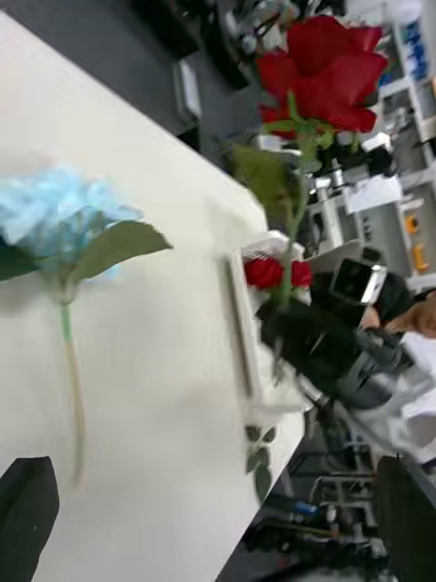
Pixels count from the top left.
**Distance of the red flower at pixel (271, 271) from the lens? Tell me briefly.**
Roughly 2.7 feet from the viewpoint.

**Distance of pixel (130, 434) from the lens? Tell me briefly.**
Roughly 1.4 feet from the viewpoint.

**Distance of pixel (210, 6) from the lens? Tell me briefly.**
Roughly 8.8 feet from the viewpoint.

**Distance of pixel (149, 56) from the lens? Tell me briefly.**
Roughly 7.4 feet from the viewpoint.

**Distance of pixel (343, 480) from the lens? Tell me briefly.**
Roughly 12.3 feet from the viewpoint.

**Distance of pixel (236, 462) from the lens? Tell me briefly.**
Roughly 2.1 feet from the viewpoint.

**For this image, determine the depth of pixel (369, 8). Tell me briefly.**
Depth: 15.1 feet.

